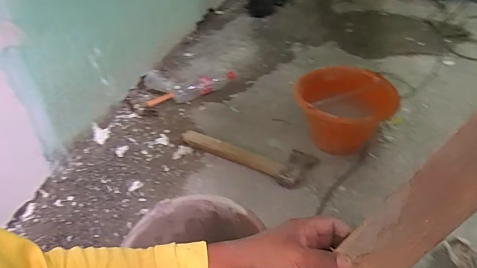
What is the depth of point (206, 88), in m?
1.19
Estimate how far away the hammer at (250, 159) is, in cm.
96.1
